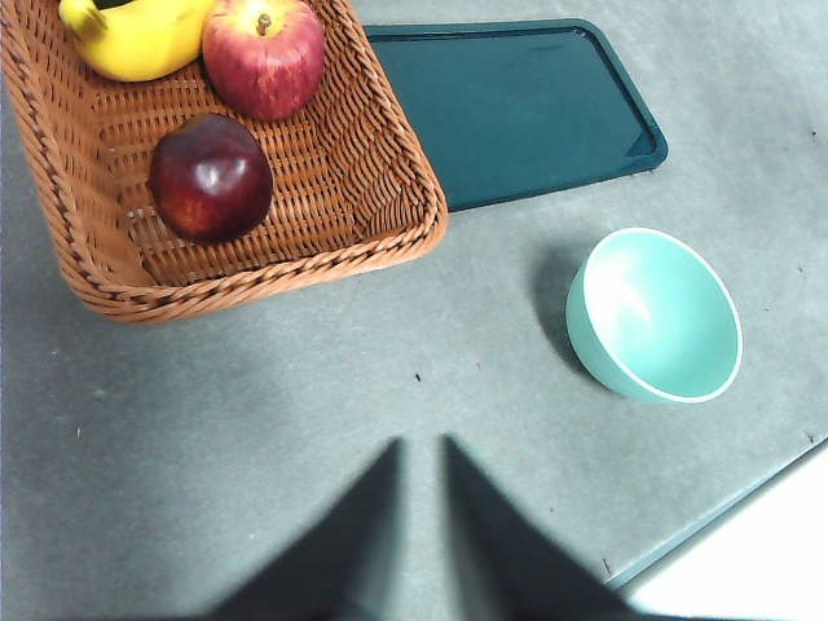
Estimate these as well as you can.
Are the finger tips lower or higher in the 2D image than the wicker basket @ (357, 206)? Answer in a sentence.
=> The finger tips are lower in the 2D image.
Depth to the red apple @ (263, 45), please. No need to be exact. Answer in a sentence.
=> From the viewpoint of this photo, the red apple @ (263, 45) is 323 mm away.
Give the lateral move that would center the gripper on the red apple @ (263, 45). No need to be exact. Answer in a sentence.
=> The sideways correction needed to align the end effector with the red apple @ (263, 45) is 89 mm left.
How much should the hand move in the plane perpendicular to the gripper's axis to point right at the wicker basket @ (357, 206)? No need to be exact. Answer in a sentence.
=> Pointing the fingers straight at the wicker basket calls for a shift of 44 mm left and 2 mm up.
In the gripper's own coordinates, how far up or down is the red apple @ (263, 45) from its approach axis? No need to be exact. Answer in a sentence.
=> For the arm to point straight at the red apple @ (263, 45), its up/down shift in the gripper frame is 94 mm up.
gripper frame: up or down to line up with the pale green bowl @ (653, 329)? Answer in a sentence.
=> For pointing at the pale green bowl @ (653, 329), the required vertical shift in the gripper frame is down.
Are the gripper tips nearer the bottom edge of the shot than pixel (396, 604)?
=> No.
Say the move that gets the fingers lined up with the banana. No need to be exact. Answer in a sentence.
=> The planar move that aligns the end effector with the banana is 153 mm left and 97 mm up.
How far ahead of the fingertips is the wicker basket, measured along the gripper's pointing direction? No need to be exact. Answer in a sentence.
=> In the gripper's forward direction, the gap from the tips to the wicker basket measures 271 mm.
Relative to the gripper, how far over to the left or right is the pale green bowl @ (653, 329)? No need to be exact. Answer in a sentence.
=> With respect to the gripper tips, the lateral displacement of the pale green bowl is 170 mm right.
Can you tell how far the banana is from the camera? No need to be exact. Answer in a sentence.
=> The distance from the camera to the banana is 314 mm.
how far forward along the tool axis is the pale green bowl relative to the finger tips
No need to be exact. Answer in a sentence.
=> The approach depth from the fingertips to the pale green bowl is about 301 mm.
